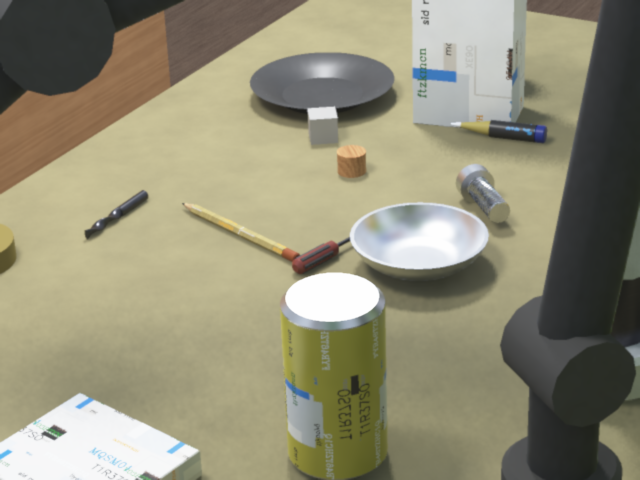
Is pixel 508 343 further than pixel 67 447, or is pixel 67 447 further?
pixel 67 447

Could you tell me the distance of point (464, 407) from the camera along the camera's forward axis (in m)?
1.085

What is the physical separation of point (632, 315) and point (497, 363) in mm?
112

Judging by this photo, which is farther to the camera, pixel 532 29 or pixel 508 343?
pixel 532 29

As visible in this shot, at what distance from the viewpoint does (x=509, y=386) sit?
3.627 feet

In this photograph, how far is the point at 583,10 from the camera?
4142mm

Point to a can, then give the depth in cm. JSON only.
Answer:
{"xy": [335, 376], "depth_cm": 97.3}

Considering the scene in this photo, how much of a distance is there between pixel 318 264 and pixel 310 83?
14.46 inches

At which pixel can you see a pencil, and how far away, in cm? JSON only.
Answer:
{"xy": [242, 232], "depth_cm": 130.5}

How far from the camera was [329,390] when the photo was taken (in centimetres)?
97.9

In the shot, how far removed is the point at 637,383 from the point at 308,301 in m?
0.251

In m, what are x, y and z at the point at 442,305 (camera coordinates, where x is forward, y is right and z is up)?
(1.205, 0.094, -0.050)

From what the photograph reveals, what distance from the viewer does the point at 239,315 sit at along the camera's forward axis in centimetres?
120.2

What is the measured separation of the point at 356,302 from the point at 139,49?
1.092 m

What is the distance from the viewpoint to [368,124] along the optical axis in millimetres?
1501

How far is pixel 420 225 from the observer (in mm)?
1293

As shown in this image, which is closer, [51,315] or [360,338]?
[360,338]

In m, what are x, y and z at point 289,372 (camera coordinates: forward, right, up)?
(0.992, -0.019, -0.084)

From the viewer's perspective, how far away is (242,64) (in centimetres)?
164.3
